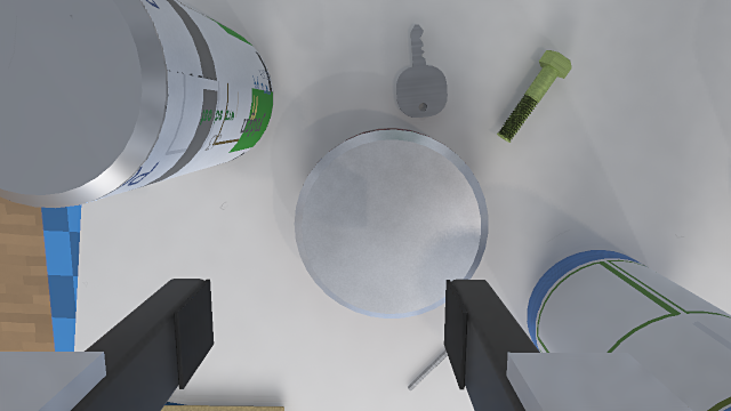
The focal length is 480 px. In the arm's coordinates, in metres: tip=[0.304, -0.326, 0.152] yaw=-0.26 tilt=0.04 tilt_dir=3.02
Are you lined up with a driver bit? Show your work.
Driver bit: at (427, 370)
Going straight down, the gripper lands at: (349, 242)
Offset right in the picture: about 0.039 m
Offset up in the picture: about -0.078 m
Picture right, in the arm's axes = (cos(yaw), sin(yaw)) = (cos(-0.26), sin(-0.26)) = (0.966, -0.257)
Picture up, in the arm's axes = (-sin(yaw), cos(yaw)) = (0.257, 0.966)
Move = offset right * picture right + offset up * picture up = 0.039 * (0.966, -0.257) + (-0.078) * (0.257, 0.966) = (0.018, -0.085) m
Goal = tip + move = (0.304, -0.326) + (0.018, -0.085) = (0.322, -0.411) m
Distance to move = sqrt(0.018^2 + (-0.085)^2) = 0.087 m
Lined up (within 0.02 m)? 0.087 >= 0.02, so no
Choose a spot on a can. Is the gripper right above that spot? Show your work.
Can: at (391, 223)
Going straight down, the gripper lands at: (349, 242)
Offset right in the picture: about 0.018 m
Offset up in the picture: about 0.009 m
Picture right, in the arm's axes = (cos(yaw), sin(yaw)) = (cos(-0.26), sin(-0.26)) = (0.966, -0.257)
Picture up, in the arm's axes = (-sin(yaw), cos(yaw)) = (0.257, 0.966)
Move = offset right * picture right + offset up * picture up = 0.018 * (0.966, -0.257) + 0.009 * (0.257, 0.966) = (0.020, 0.004) m
Goal = tip + move = (0.304, -0.326) + (0.020, 0.004) = (0.324, -0.322) m
Distance to move = sqrt(0.020^2 + 0.004^2) = 0.02040 m
Lined up (within 0.02 m)? 0.02040 >= 0.02, so no
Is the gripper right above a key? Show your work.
Key: at (420, 83)
Going straight down, the gripper lands at: (349, 242)
Offset right in the picture: about 0.031 m
Offset up in the picture: about 0.069 m
Picture right, in the arm's axes = (cos(yaw), sin(yaw)) = (cos(-0.26), sin(-0.26)) = (0.966, -0.257)
Picture up, in the arm's axes = (-sin(yaw), cos(yaw)) = (0.257, 0.966)
Move = offset right * picture right + offset up * picture up = 0.031 * (0.966, -0.257) + 0.069 * (0.257, 0.966) = (0.048, 0.059) m
Goal = tip + move = (0.304, -0.326) + (0.048, 0.059) = (0.352, -0.267) m
Distance to move = sqrt(0.048^2 + 0.059^2) = 0.076 m
Lined up (within 0.02 m)? 0.076 >= 0.02, so no
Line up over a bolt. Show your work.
Bolt: at (536, 91)
Going straight down, the gripper lands at: (349, 242)
Offset right in the picture: about 0.083 m
Offset up in the picture: about 0.066 m
Picture right, in the arm's axes = (cos(yaw), sin(yaw)) = (cos(-0.26), sin(-0.26)) = (0.966, -0.257)
Picture up, in the arm's axes = (-sin(yaw), cos(yaw)) = (0.257, 0.966)
Move = offset right * picture right + offset up * picture up = 0.083 * (0.966, -0.257) + 0.066 * (0.257, 0.966) = (0.097, 0.042) m
Goal = tip + move = (0.304, -0.326) + (0.097, 0.042) = (0.401, -0.284) m
Distance to move = sqrt(0.097^2 + 0.042^2) = 0.106 m
Lined up to begin with (within 0.02 m)? 0.106 >= 0.02, so no
